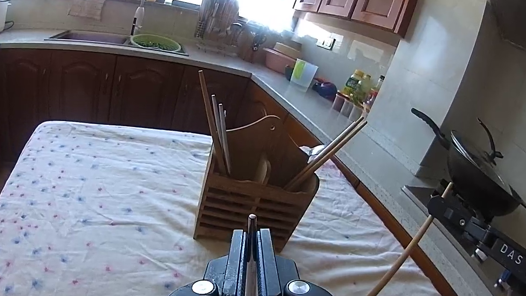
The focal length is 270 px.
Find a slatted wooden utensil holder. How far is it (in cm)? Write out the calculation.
Location: (229, 200)
Edges: (205, 172), (317, 191)
Apparent span = √((317 − 205)² + (191 − 172)²) = 114 px
True span ≈ 15.0 cm
Distance = focal length × true span ÷ apparent span = 270 × 15.0 ÷ 114 = 35.5 cm
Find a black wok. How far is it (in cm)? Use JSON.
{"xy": [461, 161], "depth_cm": 55.8}
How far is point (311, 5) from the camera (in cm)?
135.0
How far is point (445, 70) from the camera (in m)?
0.70
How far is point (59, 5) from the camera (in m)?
1.16
